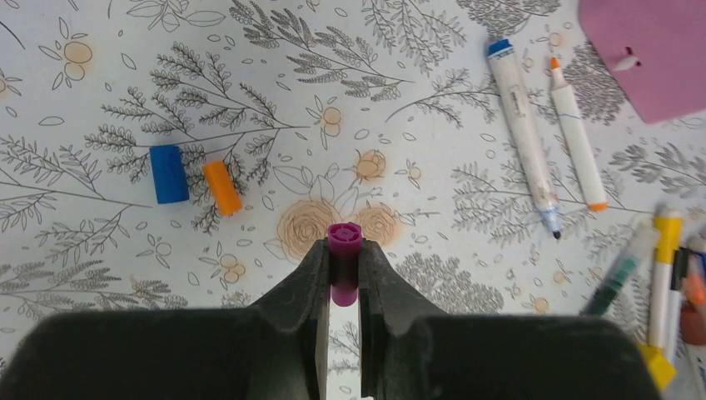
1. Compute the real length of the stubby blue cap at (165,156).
3cm.
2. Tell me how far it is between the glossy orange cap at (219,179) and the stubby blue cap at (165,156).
3cm.
